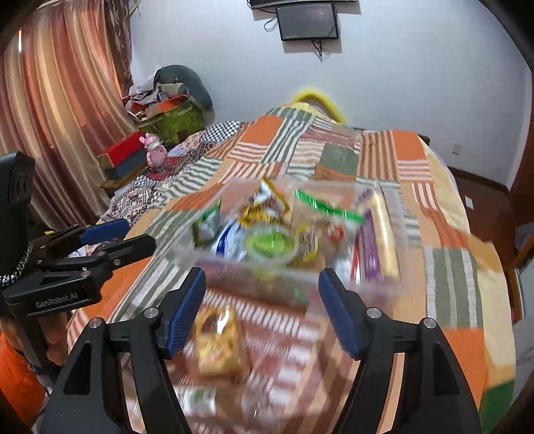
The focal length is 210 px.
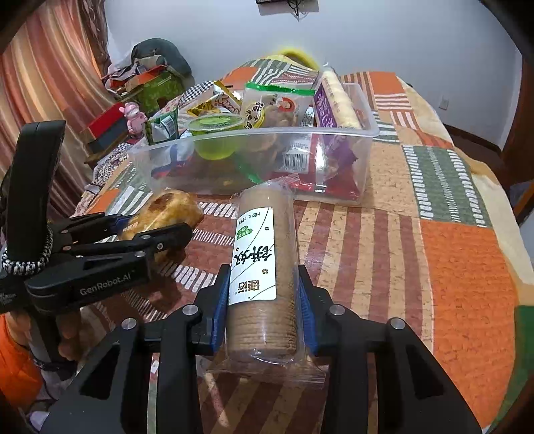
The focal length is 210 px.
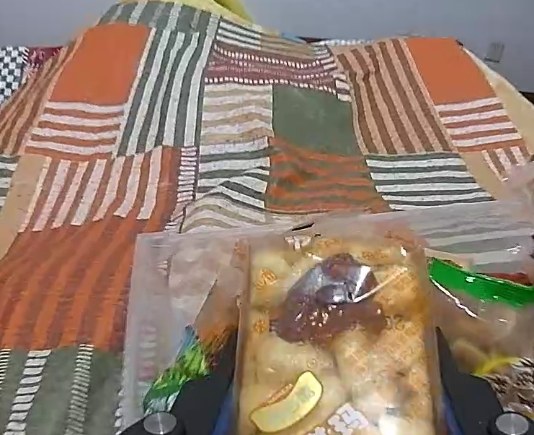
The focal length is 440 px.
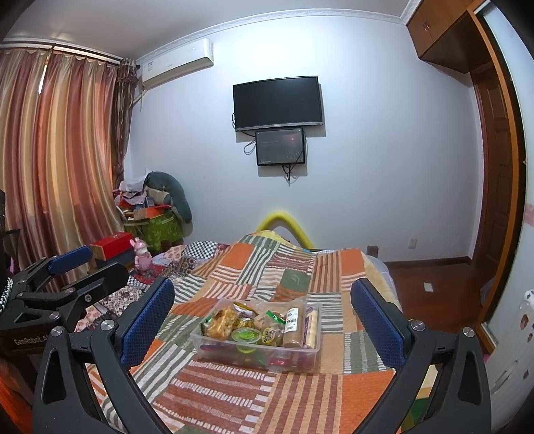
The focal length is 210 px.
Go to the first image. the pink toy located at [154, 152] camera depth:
98.4 centimeters.
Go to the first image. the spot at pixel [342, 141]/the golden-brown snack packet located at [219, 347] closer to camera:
The golden-brown snack packet located at [219, 347].
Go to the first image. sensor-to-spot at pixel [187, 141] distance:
116.0 centimeters.
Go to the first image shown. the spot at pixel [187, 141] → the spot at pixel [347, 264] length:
123.2 centimeters.
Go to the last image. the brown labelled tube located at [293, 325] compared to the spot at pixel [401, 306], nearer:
The brown labelled tube located at [293, 325].
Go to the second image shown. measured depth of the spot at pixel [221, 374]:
9.3 centimeters.
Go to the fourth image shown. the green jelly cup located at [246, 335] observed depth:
36.1 centimeters.
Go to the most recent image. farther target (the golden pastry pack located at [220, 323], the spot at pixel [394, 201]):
The spot at pixel [394, 201].
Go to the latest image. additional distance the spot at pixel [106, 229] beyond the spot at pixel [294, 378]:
124.4 centimeters.
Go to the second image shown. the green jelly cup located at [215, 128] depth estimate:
16.1 centimeters.
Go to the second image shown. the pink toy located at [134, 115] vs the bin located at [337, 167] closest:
The bin.
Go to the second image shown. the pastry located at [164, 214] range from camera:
16.0 centimeters.
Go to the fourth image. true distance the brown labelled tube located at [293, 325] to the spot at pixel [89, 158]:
209.5 centimeters.
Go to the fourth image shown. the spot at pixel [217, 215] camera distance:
196.3 centimeters.
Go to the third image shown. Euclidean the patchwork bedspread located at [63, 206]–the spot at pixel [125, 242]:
13.1 centimeters.
